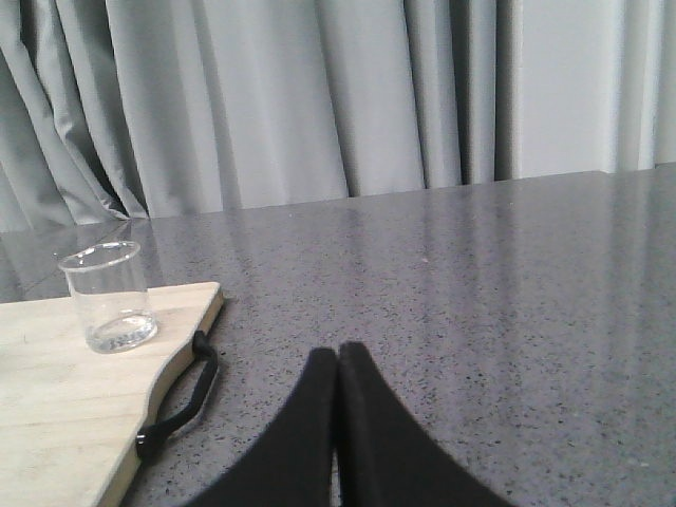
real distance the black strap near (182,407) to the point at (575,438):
21.0 centimetres
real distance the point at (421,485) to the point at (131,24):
74.1 centimetres
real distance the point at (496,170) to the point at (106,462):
64.6 centimetres
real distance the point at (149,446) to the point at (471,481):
23.2 centimetres
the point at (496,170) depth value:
75.2 centimetres
